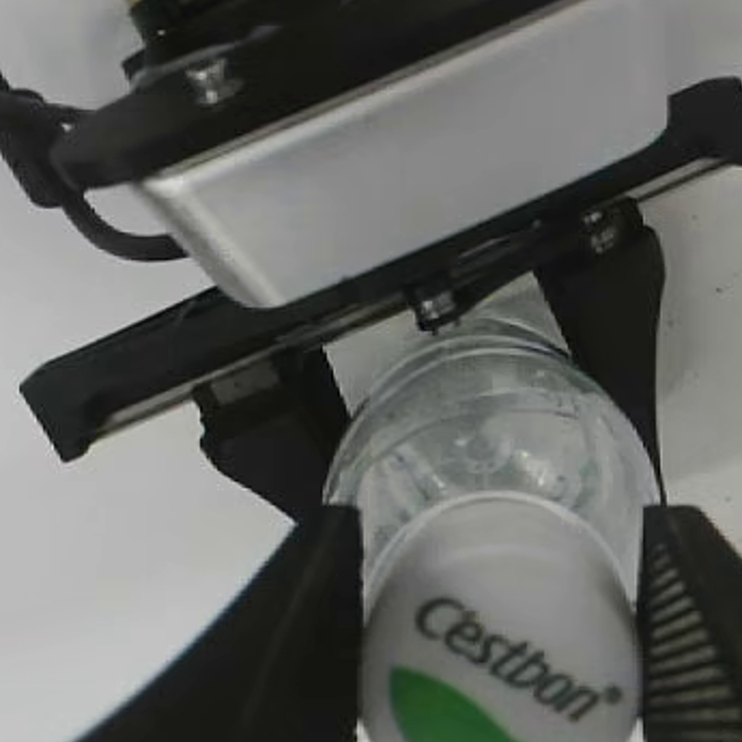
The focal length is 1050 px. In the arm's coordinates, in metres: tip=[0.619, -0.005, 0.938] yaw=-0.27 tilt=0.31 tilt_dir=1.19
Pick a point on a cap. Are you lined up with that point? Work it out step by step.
Cap: at (500, 682)
Spot straight below the gripper: (505, 585)
Error right in the image ≈ -0.002 m
Error up in the image ≈ -0.003 m
Image right, in the arm's axes = (cos(yaw), sin(yaw)) = (cos(-0.27), sin(-0.27)) = (0.964, -0.267)
Image up, in the arm's axes = (-sin(yaw), cos(yaw)) = (0.267, 0.964)
Move = error right * image right + error up * image up = -0.002 * (0.964, -0.267) + (-0.003) * (0.267, 0.964) = (-0.003, -0.002) m
Target = tip + move = (0.619, -0.005) + (-0.003, -0.002) = (0.616, -0.007) m
Length of the move = sqrt((-0.003)^2 + (-0.002)^2) = 0.004 m
Lined up (within 0.02 m)? 0.004 < 0.02, so yes
